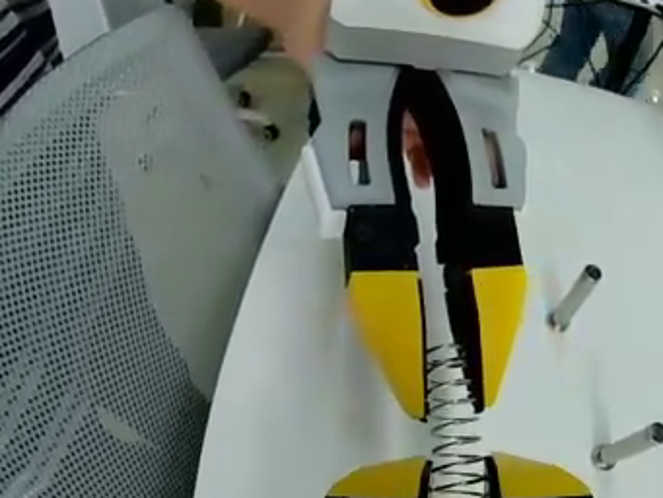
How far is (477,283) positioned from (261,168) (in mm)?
230

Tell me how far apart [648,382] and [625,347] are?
30mm

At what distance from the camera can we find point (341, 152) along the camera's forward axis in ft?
0.45

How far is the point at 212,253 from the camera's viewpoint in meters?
0.27

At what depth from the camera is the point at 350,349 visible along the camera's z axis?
9.38 inches

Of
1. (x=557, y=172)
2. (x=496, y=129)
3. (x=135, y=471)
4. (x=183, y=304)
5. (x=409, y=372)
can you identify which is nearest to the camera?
(x=409, y=372)

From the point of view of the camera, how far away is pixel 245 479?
0.634 ft

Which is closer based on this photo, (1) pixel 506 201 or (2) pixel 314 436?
(1) pixel 506 201

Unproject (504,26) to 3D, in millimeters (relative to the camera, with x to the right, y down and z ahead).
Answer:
(54, -79, 119)

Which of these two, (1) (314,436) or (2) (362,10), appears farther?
(1) (314,436)

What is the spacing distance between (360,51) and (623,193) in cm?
31.4

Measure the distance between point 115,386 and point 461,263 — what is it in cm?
19.1

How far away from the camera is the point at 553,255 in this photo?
27.2cm

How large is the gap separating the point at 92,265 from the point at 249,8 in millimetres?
158

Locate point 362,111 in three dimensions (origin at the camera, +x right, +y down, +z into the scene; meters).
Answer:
(0.009, -0.049, 0.142)

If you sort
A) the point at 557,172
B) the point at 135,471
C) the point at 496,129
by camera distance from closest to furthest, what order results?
the point at 496,129 → the point at 135,471 → the point at 557,172

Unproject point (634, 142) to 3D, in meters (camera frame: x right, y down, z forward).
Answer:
(0.339, -0.133, 0.369)

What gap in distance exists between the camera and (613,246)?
0.27 meters

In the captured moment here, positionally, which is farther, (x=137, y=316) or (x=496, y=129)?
(x=137, y=316)

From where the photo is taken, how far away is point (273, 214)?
0.33 meters

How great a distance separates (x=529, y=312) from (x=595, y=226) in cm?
11.7

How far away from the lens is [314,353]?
0.783ft

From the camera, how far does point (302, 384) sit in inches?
8.92
